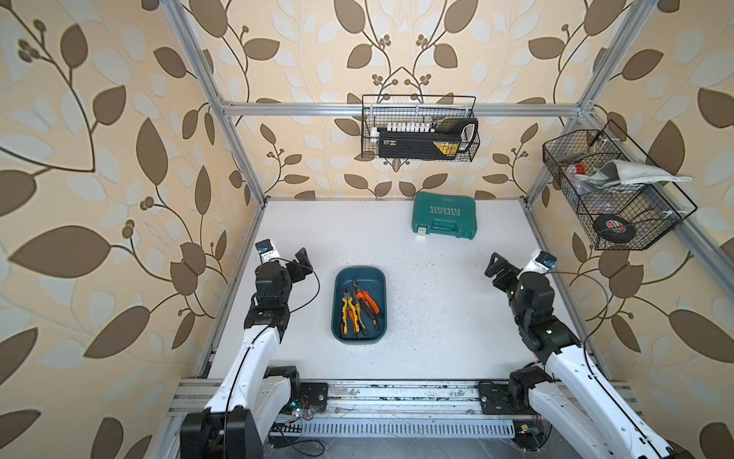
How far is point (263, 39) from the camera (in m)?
0.81
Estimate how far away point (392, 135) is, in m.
0.85
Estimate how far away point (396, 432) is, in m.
0.71
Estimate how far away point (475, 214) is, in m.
1.14
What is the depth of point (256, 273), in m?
0.62
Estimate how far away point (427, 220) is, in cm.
110.6
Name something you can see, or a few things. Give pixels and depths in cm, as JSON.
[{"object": "large orange handled pliers", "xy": [366, 300], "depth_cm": 91.5}, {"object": "grey cloth", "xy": [615, 172], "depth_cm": 65.0}, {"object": "green plastic tool case", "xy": [432, 213], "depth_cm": 112.2}, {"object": "black yellow tool box", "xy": [443, 143], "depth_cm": 85.3}, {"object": "black tape roll", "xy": [614, 229], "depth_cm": 73.4}, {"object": "aluminium frame post", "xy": [638, 10], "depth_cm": 72.2}]
